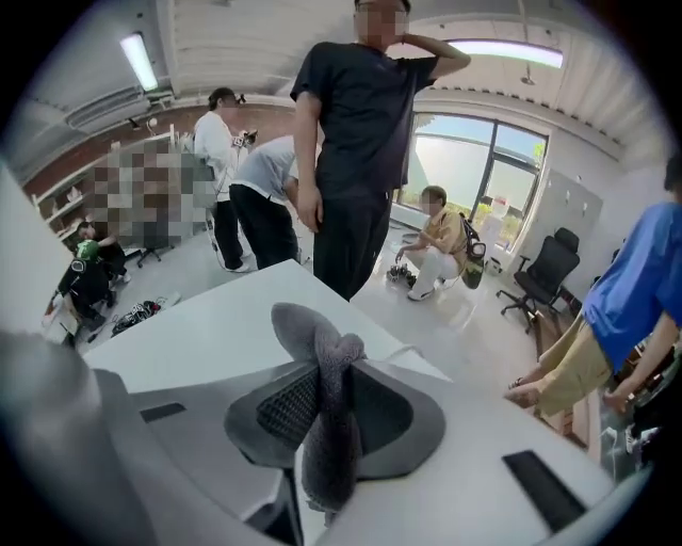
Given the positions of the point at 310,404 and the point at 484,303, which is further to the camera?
the point at 484,303

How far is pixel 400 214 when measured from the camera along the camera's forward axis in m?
3.189

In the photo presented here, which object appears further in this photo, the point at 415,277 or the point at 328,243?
the point at 415,277

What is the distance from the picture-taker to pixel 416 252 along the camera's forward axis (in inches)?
60.29

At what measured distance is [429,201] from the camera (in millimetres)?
1217

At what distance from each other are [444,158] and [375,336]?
12.424 ft

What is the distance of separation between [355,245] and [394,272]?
1.259 meters

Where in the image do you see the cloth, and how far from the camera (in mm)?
[323, 417], 93 mm

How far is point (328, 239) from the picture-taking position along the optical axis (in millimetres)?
544

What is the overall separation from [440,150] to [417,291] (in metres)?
3.034

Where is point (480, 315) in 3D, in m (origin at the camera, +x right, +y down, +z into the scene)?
(1.486, 0.364, 1.345)

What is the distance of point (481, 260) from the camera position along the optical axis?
116.6 cm

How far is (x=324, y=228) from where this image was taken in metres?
0.532

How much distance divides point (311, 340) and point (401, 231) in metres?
3.232

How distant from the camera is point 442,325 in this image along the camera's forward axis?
4.106 feet

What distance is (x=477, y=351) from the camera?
102.7 centimetres

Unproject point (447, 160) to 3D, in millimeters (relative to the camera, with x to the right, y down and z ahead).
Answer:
(2094, -2295, 2323)

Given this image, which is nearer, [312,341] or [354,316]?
[312,341]
